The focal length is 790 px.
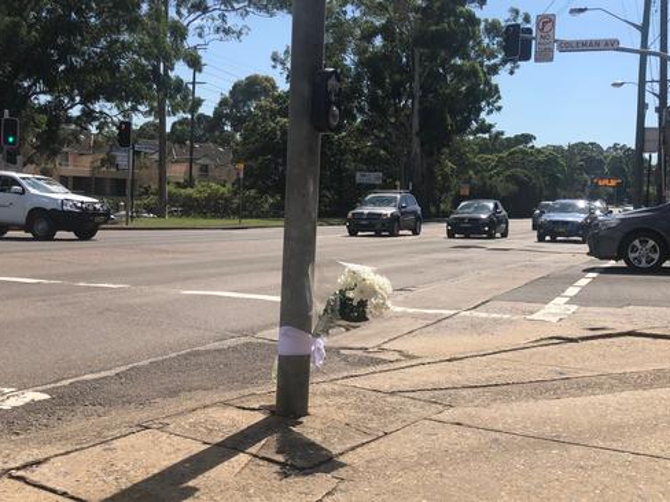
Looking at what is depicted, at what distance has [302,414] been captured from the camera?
4.96 meters

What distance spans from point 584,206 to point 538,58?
23.2 ft

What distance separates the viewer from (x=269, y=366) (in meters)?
6.97

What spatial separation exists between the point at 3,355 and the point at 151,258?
9.71 metres

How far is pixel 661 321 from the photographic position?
8842 millimetres

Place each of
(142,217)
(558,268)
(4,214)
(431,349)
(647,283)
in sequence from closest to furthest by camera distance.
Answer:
(431,349)
(647,283)
(558,268)
(4,214)
(142,217)

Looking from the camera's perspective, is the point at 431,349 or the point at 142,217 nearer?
the point at 431,349

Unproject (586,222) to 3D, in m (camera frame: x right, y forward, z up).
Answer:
(8.73, 27.17, 0.98)

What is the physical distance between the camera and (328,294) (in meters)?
5.33

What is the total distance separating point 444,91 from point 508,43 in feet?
106

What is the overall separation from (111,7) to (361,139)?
3073 centimetres

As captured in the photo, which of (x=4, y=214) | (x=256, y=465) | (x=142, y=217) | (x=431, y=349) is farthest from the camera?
(x=142, y=217)

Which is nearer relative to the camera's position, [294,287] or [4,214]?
[294,287]

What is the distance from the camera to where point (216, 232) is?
31.1 m

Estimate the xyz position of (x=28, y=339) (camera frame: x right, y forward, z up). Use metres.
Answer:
(-3.02, 7.85, -0.87)

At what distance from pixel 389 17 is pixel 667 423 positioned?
2074 inches

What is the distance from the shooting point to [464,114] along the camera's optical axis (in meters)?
55.9

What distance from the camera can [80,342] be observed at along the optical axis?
783cm

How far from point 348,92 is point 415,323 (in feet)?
158

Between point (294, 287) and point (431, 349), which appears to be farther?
point (431, 349)

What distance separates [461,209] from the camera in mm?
30187

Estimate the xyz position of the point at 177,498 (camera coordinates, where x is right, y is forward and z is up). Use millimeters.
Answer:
(-745, 3765, -1175)

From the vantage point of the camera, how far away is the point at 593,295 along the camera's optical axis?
11303 millimetres
